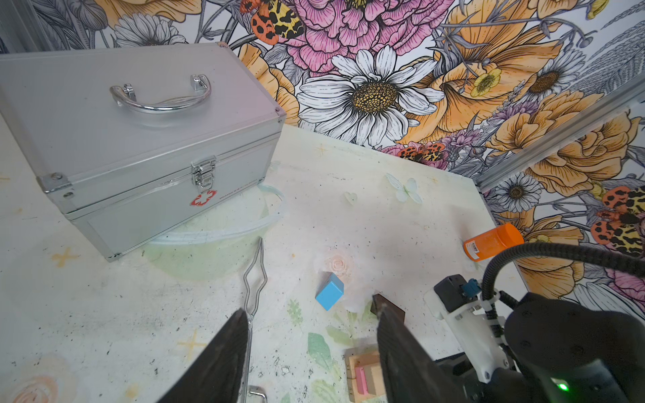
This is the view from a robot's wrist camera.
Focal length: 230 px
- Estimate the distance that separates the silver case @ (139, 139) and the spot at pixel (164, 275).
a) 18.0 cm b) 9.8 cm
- a)
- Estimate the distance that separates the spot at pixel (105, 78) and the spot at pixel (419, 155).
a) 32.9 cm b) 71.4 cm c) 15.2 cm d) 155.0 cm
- b)
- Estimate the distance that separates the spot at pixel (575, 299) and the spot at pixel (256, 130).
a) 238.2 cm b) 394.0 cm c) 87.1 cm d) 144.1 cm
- c)
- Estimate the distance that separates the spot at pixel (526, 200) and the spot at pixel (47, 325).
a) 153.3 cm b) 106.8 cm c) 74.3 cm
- b)
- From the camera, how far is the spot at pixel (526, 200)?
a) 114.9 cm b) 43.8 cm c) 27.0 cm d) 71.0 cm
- d)
